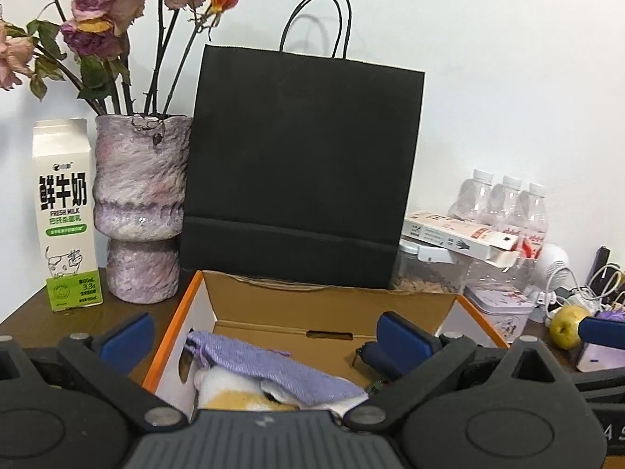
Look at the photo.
Which of the two, the milk carton or the purple knitted pouch, is further from the camera?
The milk carton
i wonder if the black paper bag is wider than 500 millimetres
No
From this vantage point, how far off is the open cardboard box? (in mm)
Around 400 millimetres
Estimate the camera's range to the black paper bag. (in mm)
Around 377 millimetres
